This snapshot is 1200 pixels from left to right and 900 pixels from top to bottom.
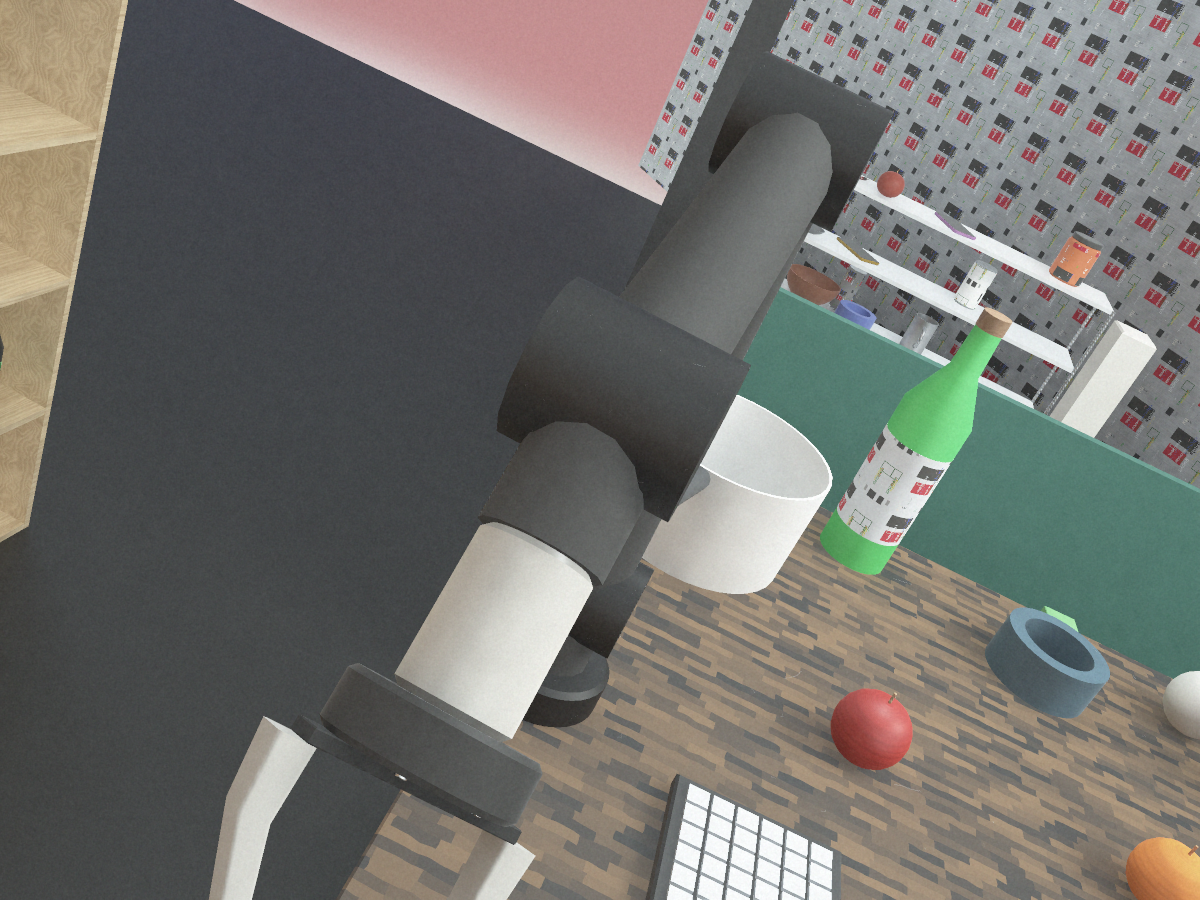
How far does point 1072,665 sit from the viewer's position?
45.38 inches

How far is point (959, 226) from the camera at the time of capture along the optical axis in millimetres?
2980

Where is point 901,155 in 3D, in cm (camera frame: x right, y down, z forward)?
(123.4, -120.5, 456.6)

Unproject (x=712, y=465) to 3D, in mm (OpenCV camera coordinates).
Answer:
(121, 17, 1197)

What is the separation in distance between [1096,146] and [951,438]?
3.226 m

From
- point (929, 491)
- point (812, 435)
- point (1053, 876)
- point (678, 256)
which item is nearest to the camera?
point (678, 256)

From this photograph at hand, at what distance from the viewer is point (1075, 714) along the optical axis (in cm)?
110.8

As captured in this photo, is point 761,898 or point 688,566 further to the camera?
point 688,566

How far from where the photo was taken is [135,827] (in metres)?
1.595

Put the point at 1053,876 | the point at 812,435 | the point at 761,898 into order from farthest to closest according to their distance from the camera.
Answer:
the point at 812,435 → the point at 1053,876 → the point at 761,898

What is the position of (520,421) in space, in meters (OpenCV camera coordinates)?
(-0.031, -0.011, 0.428)

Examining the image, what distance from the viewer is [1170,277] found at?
11.821ft

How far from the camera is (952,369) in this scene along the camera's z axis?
1111mm

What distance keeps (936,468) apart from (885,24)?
407.8cm

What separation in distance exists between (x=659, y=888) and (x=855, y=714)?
25.6 centimetres

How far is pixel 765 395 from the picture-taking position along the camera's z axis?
1631mm

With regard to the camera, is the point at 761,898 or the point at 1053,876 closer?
the point at 761,898

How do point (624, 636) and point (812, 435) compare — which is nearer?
point (624, 636)

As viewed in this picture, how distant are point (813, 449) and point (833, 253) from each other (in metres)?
1.999

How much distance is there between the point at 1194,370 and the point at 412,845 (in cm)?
350.6

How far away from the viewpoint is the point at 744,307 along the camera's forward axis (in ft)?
1.594

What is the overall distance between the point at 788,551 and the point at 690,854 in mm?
397

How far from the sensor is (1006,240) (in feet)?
13.529
